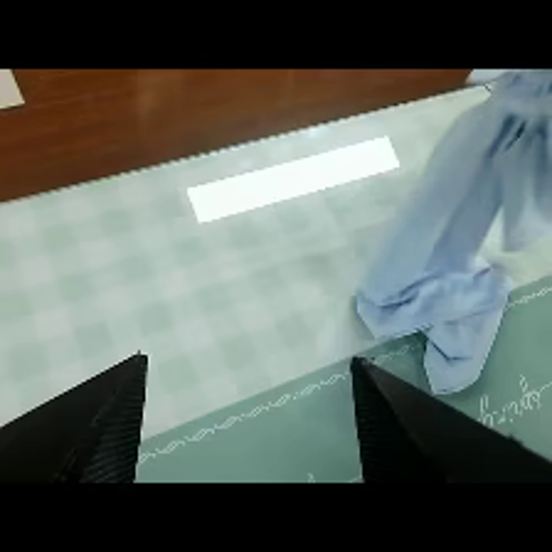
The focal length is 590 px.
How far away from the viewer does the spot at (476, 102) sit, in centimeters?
The camera is 102.4 centimeters from the spot at (476, 102).
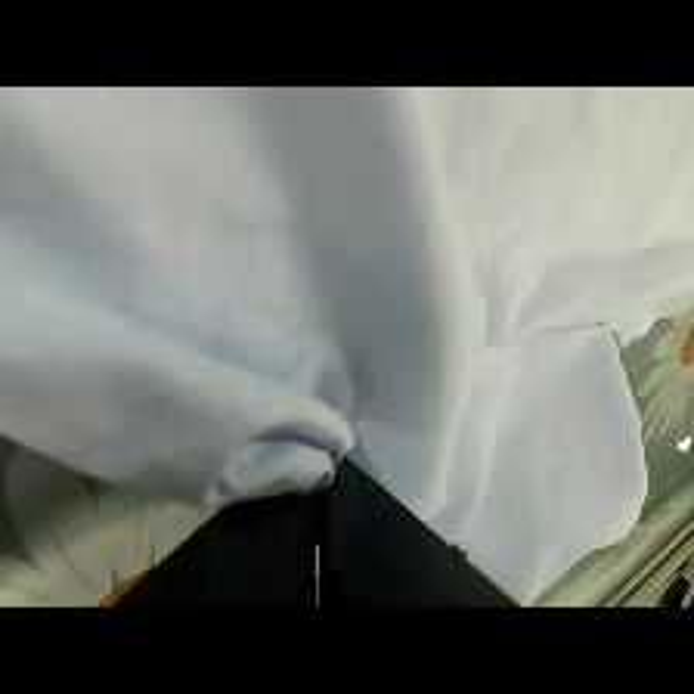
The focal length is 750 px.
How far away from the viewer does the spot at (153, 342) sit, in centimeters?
The camera is 12.0 centimeters from the spot at (153, 342).
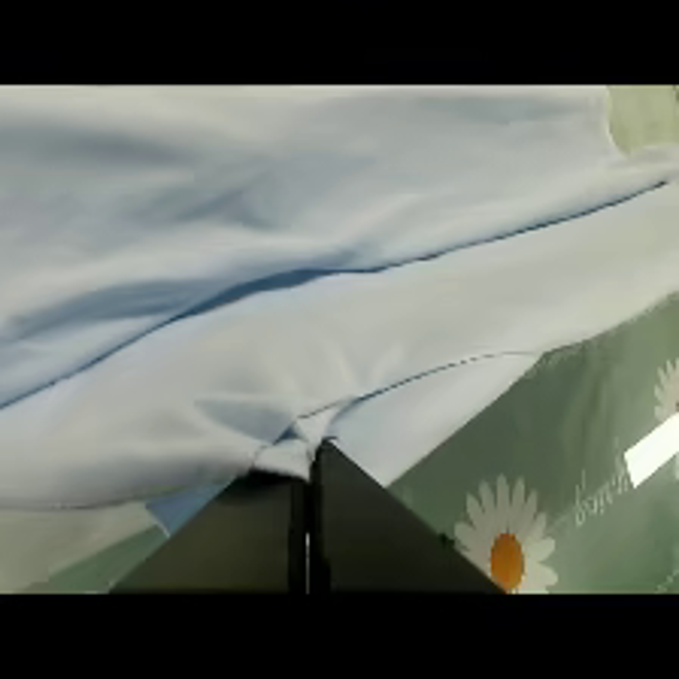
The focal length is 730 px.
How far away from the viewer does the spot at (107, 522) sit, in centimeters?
The camera is 33.4 centimeters from the spot at (107, 522).
